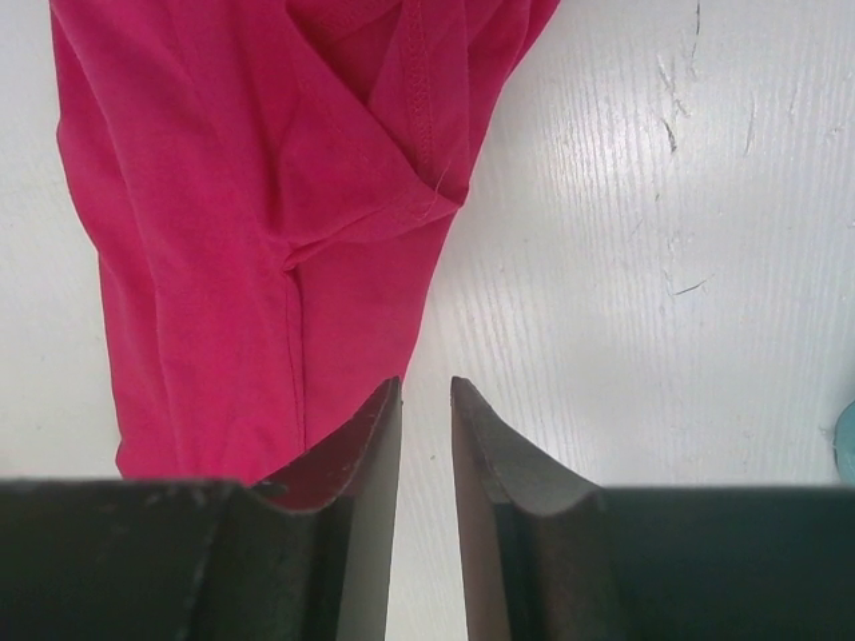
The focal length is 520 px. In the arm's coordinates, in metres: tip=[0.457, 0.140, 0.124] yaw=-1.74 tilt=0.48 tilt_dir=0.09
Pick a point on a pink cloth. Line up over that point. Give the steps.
Pink cloth: pixel (269, 154)
Where the gripper would land: (456, 273)
Error right in the image ≈ -0.075 m
Error up in the image ≈ 0.056 m
Image right, in the arm's axes = (cos(yaw), sin(yaw)) = (cos(-1.74), sin(-1.74)) = (-0.168, -0.986)
Image up, in the arm's axes = (-sin(yaw), cos(yaw)) = (0.986, -0.168)
Move = error right · image right + error up · image up = -0.075 · (-0.168, -0.986) + 0.056 · (0.986, -0.168) = (0.068, 0.065) m
Target = tip + move = (0.457, 0.140) + (0.068, 0.065) = (0.525, 0.205) m
Length of the move = √(0.068² + 0.065²) = 0.094 m
Already lined up (within 0.02 m)? 0.094 ≥ 0.02, so no
